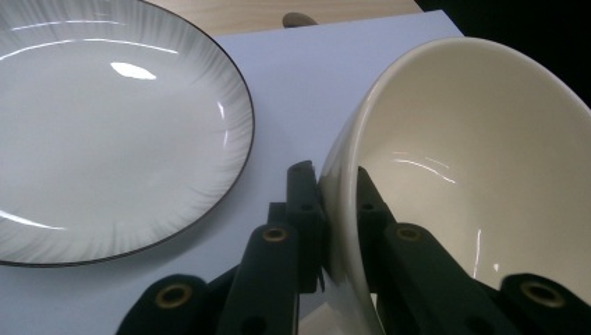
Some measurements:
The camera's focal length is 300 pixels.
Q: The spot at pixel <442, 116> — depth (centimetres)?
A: ~12.1cm
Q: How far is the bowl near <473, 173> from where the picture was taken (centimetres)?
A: ~13.1cm
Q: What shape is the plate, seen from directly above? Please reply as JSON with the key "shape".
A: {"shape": "round"}
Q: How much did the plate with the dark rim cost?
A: The photo gives no way to tell what the plate cost.
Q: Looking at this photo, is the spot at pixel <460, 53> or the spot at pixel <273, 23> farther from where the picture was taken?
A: The spot at pixel <273, 23>
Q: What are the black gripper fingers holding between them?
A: The rim of the cream-coloured bowl or cup is between the gripper fingers.
